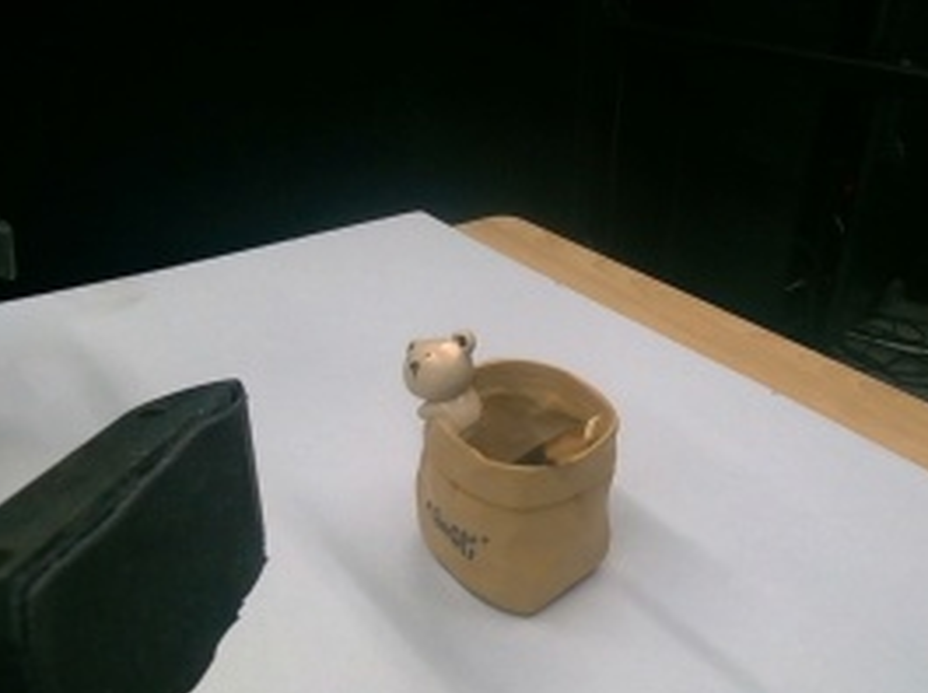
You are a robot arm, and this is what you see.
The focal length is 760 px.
The camera depth at the pot is 27.5 cm.
Width-wise, the pot comes in at 7.9 cm.
